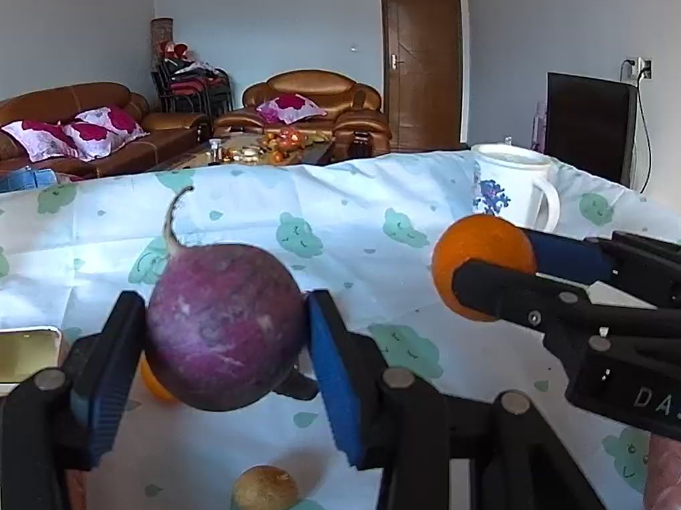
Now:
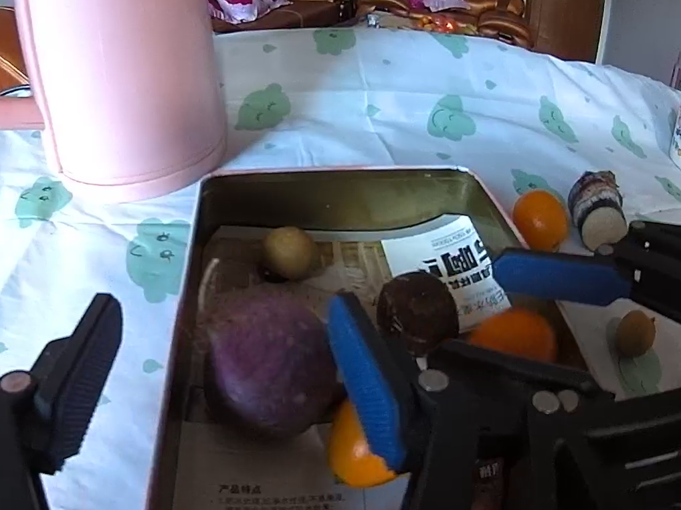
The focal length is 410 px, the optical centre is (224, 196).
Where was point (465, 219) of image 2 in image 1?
hidden
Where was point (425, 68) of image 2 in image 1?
[140, 212]
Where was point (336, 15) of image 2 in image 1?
[192, 141]
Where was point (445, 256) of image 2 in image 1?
hidden
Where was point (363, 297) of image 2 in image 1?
out of view
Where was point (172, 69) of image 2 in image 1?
out of view
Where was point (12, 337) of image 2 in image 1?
out of view
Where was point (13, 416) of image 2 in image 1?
on the gripper
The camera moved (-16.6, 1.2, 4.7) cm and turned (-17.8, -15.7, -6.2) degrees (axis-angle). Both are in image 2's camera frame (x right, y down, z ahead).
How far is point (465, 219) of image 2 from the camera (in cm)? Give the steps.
Same point in image 1: hidden, so can't triangulate
Depth ≈ 20.1 cm
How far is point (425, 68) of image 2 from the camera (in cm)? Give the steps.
Same point in image 1: (140, 212)
Lens distortion: too large to triangulate
Depth ≈ 35.9 cm
